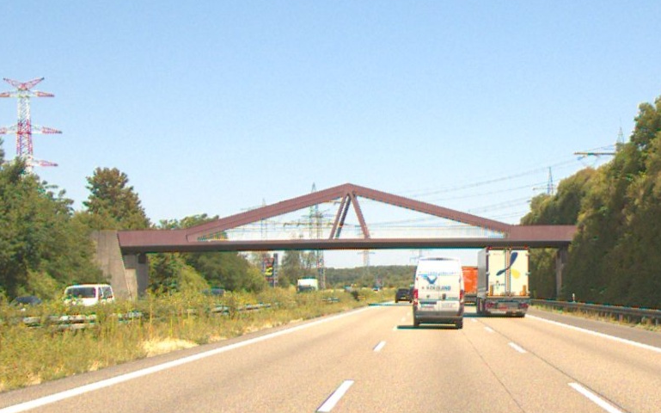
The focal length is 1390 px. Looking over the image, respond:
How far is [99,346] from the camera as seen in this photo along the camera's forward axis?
28810 mm

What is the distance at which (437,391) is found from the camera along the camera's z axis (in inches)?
804

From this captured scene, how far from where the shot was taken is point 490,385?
21986 millimetres

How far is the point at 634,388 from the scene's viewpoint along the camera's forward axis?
21.6 meters
